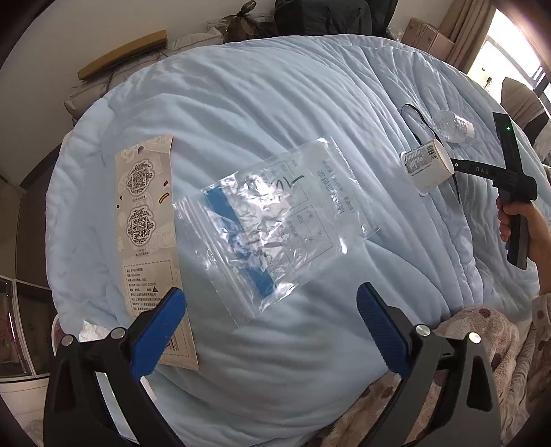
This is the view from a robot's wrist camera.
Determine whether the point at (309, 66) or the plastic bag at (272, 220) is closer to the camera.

plastic bag at (272, 220)

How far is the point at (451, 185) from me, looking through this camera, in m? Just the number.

0.248

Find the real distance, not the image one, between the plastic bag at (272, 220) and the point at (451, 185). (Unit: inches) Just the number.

12.4

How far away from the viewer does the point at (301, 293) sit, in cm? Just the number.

15.7

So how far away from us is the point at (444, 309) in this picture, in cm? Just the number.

17.7

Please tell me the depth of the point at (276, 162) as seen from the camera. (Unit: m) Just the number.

0.165

